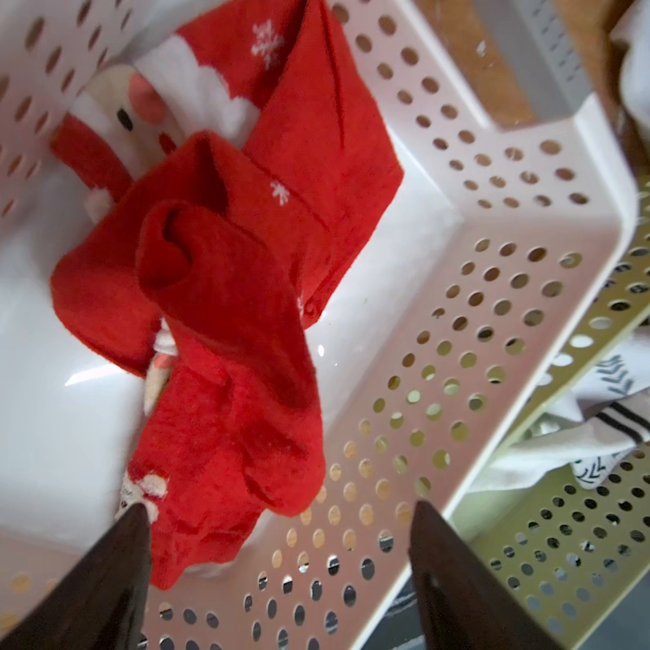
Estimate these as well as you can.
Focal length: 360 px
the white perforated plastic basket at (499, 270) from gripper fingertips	7 in
